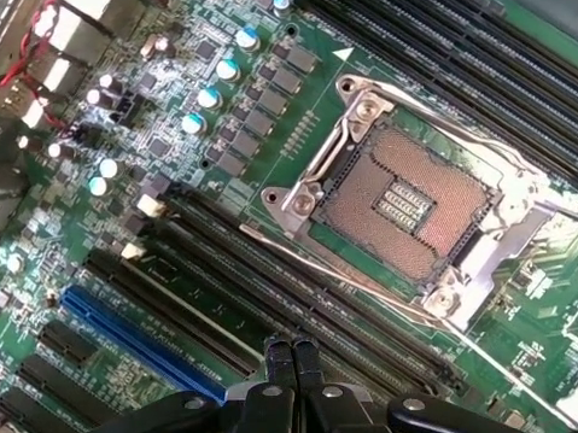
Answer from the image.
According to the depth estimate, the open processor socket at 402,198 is 201 millimetres from the camera.
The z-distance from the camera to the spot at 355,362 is 204 millimetres.
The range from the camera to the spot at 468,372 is 206 millimetres.
